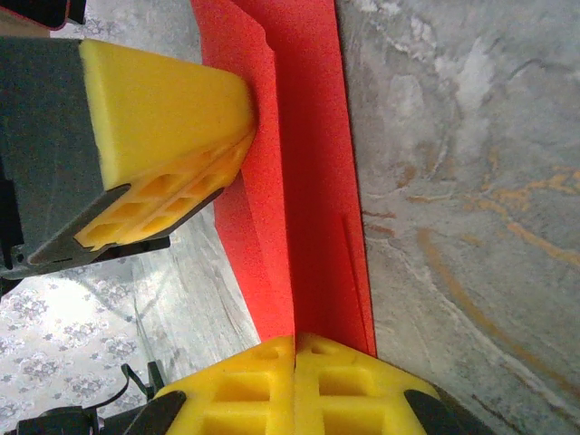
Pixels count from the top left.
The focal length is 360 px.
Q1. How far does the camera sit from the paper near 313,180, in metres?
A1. That's 0.089 m.

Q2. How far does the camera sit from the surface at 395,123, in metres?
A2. That's 0.068 m.

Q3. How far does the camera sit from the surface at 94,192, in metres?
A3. That's 0.081 m.

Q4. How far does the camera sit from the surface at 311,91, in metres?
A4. That's 0.086 m.

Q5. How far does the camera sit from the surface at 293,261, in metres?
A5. That's 0.094 m.

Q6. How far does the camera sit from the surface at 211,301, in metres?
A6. That's 0.197 m.

